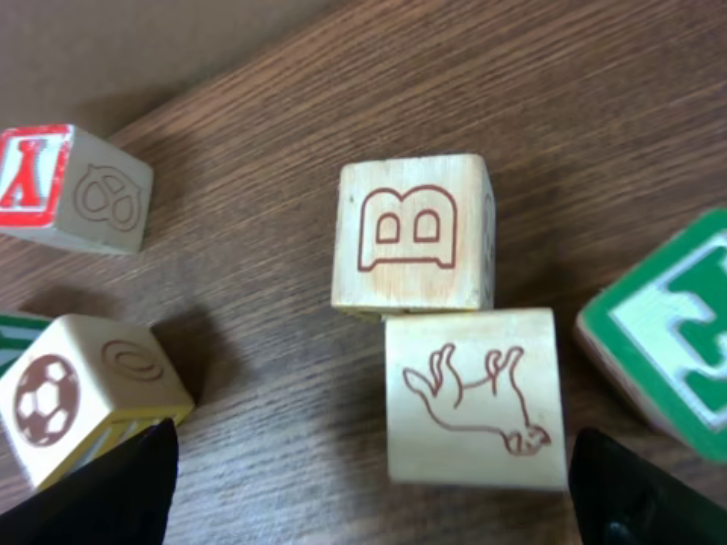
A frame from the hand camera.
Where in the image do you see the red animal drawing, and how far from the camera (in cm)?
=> column 477, row 397, 8.5cm
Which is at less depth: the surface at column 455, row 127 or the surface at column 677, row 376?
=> the surface at column 677, row 376
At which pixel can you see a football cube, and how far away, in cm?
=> column 93, row 389, 11.4cm
